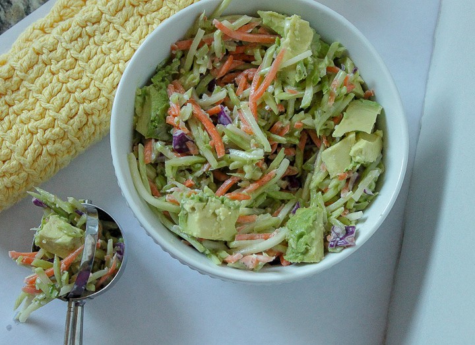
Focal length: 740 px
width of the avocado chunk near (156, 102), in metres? About 0.019 m.
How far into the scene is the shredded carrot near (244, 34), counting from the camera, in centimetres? About 40.4 cm.
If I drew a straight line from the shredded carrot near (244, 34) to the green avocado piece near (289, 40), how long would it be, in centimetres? About 2.8 cm.
